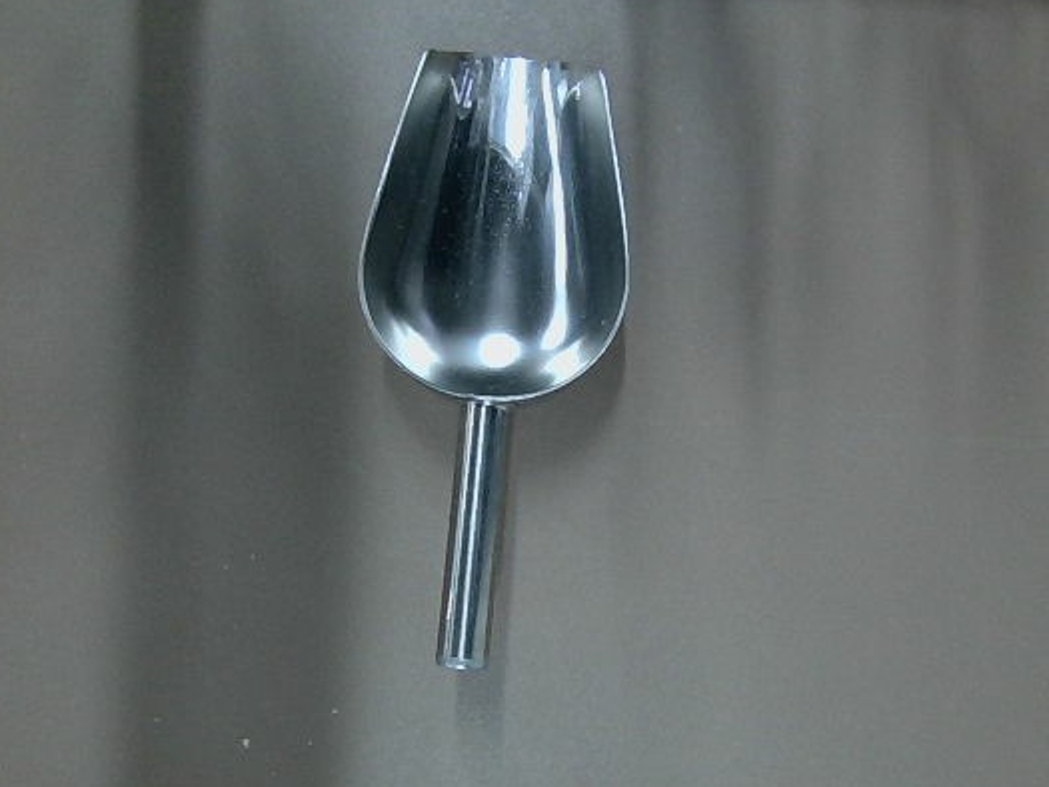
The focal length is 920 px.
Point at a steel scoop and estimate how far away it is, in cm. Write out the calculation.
Location: (492, 256)
Opposite edges: (461, 670), (512, 57)
Size in the image = √((512 − 461)² + (670 − 57)²) = 615 px
True size ≈ 23.5 cm
Distance = focal length × true size / size in the image = 920 × 23.5 / 615 = 35.2 cm
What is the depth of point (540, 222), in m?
0.349
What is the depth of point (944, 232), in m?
0.385
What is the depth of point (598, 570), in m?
0.378
